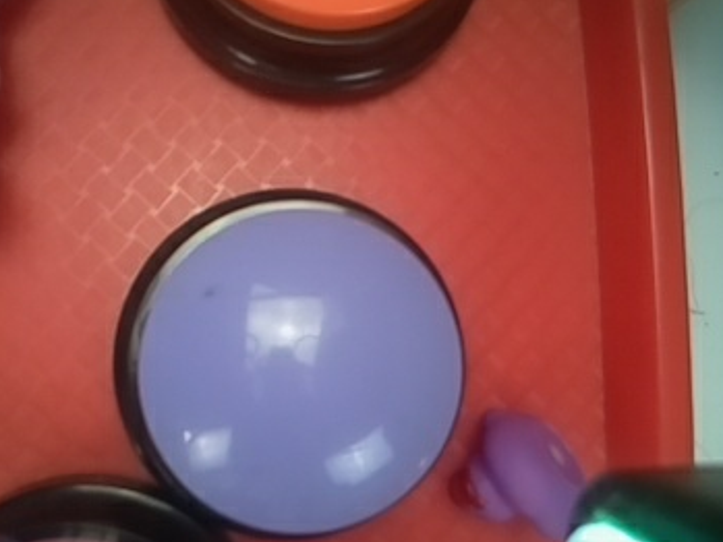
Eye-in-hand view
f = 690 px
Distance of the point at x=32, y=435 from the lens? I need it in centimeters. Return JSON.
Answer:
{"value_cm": 16.6}
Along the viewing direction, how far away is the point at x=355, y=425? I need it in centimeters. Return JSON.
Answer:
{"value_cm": 14.8}
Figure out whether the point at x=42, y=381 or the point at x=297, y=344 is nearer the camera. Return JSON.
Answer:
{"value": "point at x=297, y=344"}
